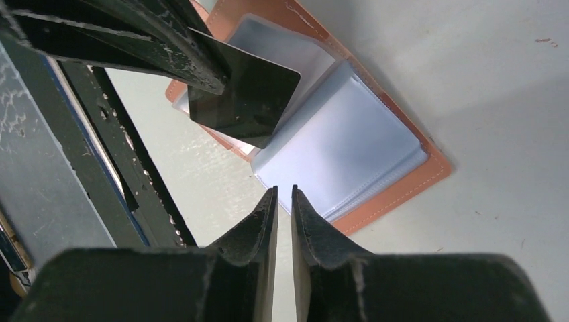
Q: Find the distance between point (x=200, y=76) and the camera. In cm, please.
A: About 13.5 cm
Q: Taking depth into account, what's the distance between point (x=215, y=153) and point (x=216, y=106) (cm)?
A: About 7.4 cm
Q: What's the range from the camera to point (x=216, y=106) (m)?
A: About 0.165 m
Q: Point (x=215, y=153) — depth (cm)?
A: About 23.2 cm
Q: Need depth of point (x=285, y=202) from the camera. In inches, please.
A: About 7.9 in
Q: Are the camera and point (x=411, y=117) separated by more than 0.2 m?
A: No
